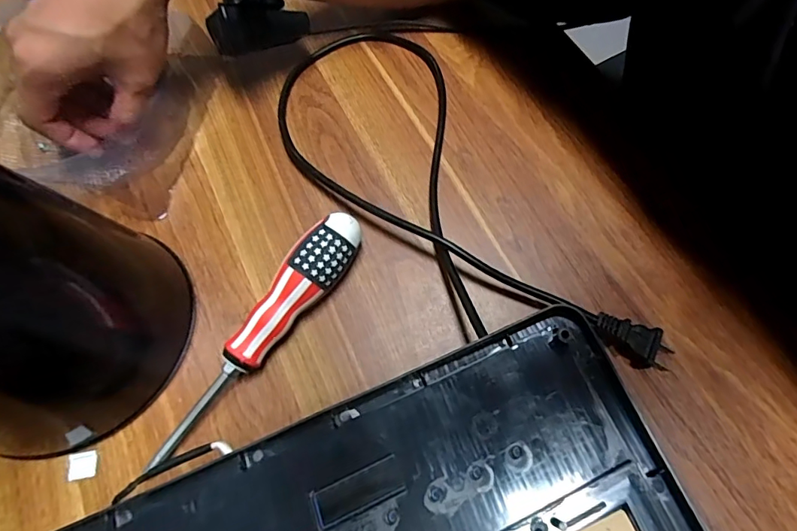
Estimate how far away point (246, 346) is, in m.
0.277
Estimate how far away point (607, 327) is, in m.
0.338
